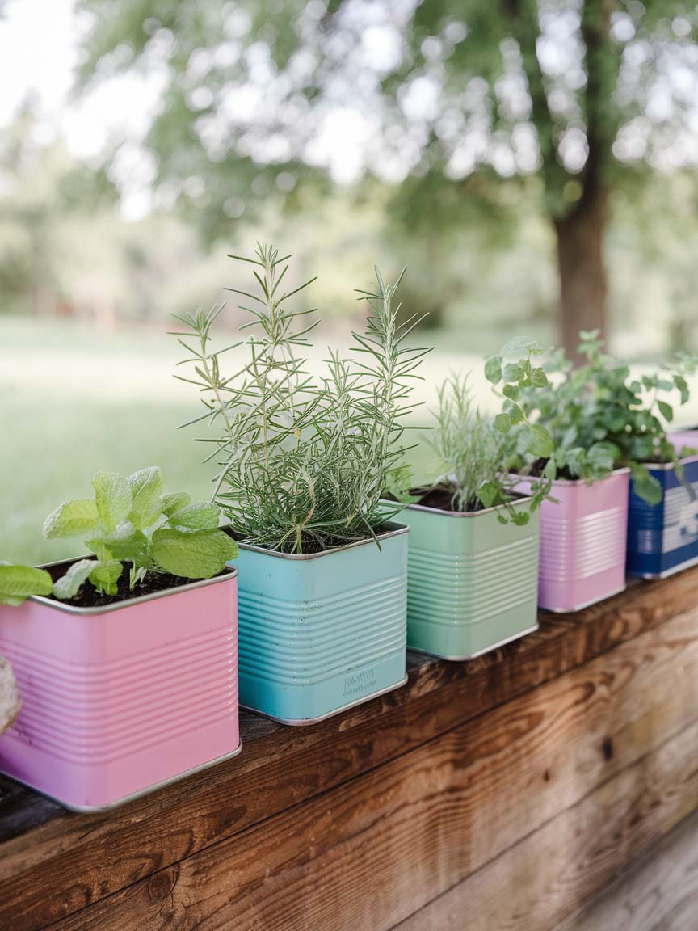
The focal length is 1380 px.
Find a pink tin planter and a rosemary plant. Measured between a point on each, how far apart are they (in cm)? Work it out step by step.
Pink tin planter: at (582, 541), depth ≈ 110.0 cm
Rosemary plant: at (300, 417), depth ≈ 85.0 cm
Offset across the image ≈ 23.5 cm
Depth offset = 110.0 - 85.0 = 25.0 cm
Straight-line distance = √(offset across the image² + depth offset²) = √(23.5² + 25.0²) = 34.3 cm
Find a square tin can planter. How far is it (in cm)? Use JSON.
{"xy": [321, 628], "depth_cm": 84.0}
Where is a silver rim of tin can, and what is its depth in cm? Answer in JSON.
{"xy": [128, 600], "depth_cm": 73.5}
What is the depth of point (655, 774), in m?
1.33
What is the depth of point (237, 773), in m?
0.81
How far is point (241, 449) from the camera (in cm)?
84.5
